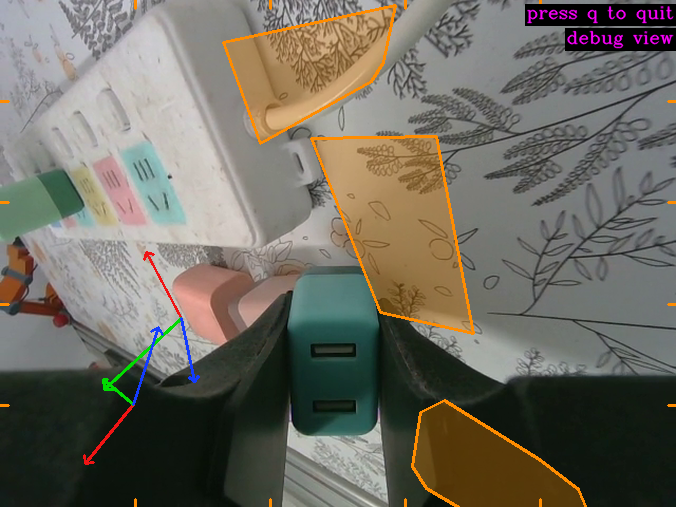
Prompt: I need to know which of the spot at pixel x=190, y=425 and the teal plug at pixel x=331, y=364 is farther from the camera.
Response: The teal plug at pixel x=331, y=364 is further away.

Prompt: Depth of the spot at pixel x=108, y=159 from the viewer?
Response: 18.8 centimeters, roughly.

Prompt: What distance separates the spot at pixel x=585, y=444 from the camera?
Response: Roughly 3.1 centimeters.

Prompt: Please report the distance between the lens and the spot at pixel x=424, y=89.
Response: Looks like 10.7 centimeters.

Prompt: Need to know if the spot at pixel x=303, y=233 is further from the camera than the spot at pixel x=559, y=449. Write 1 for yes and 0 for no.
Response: 1

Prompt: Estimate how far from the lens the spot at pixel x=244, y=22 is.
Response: Roughly 13.1 centimeters.

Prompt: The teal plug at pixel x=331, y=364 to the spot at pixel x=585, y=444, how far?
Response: My estimate is 8.9 centimeters.

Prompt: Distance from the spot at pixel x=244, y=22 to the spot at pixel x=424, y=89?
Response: It comes to 6.5 centimeters.

